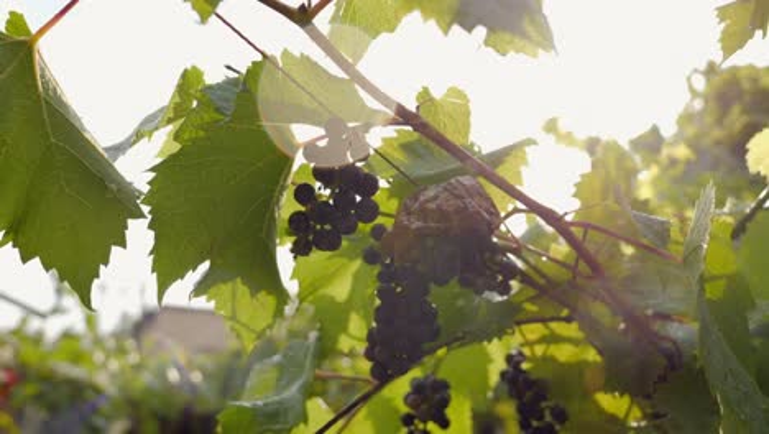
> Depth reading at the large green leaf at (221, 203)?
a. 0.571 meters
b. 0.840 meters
b. 0.840 meters
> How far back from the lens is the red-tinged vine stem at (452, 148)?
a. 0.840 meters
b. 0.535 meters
a. 0.840 meters
